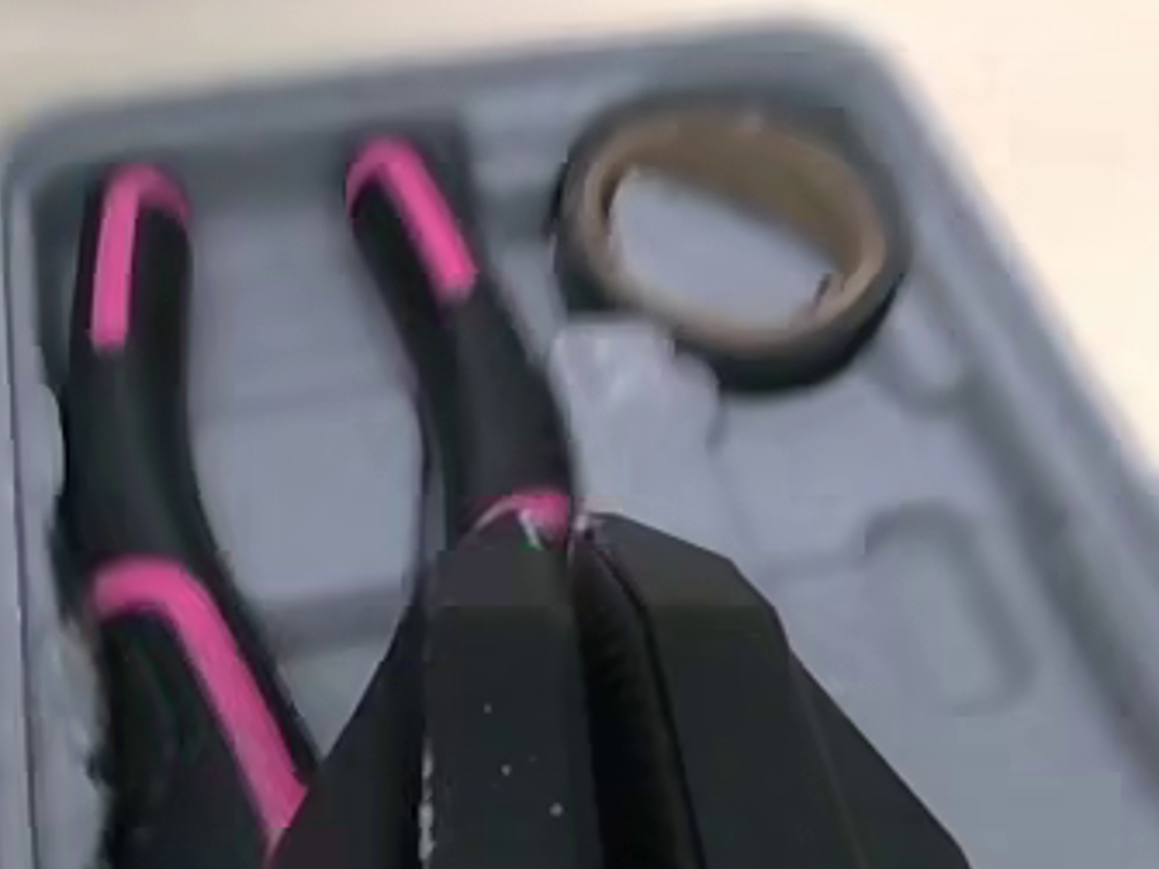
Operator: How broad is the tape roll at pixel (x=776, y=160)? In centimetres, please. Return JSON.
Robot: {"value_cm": 4.4}
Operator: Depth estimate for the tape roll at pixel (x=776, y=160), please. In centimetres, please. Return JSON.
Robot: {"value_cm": 17.7}
